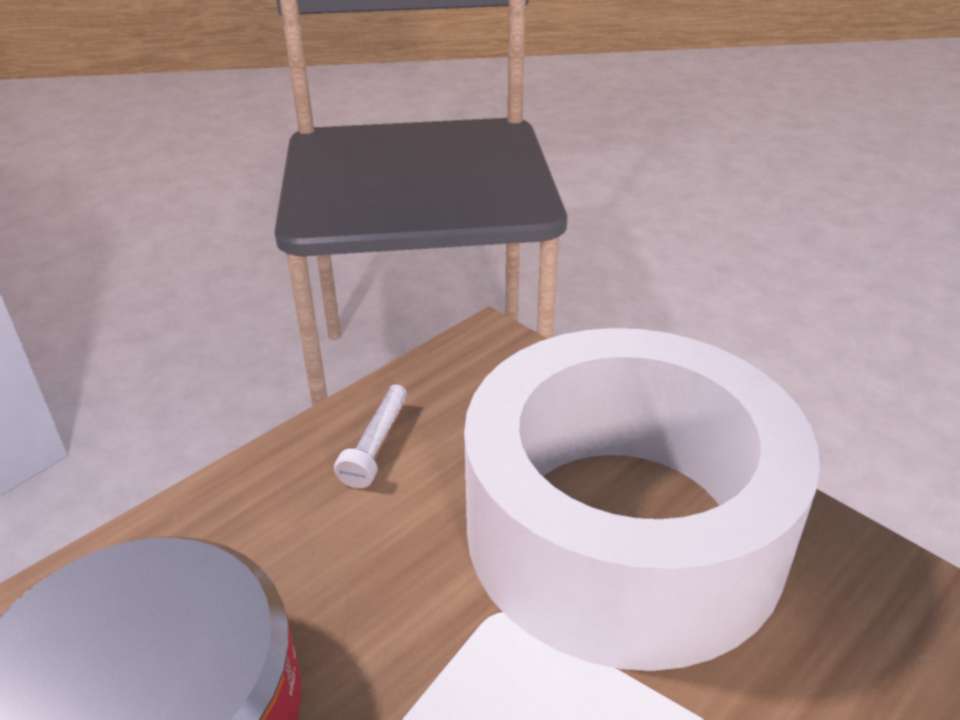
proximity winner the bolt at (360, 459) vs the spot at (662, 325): The bolt at (360, 459).
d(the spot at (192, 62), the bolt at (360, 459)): 3.2 m.
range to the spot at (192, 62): 3.1 m.
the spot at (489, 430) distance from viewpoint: 0.3 m.
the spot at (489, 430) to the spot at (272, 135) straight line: 2.6 m.
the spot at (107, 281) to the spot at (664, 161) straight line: 1.5 m.
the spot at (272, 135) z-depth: 2.7 m.
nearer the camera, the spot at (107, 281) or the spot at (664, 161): The spot at (107, 281).
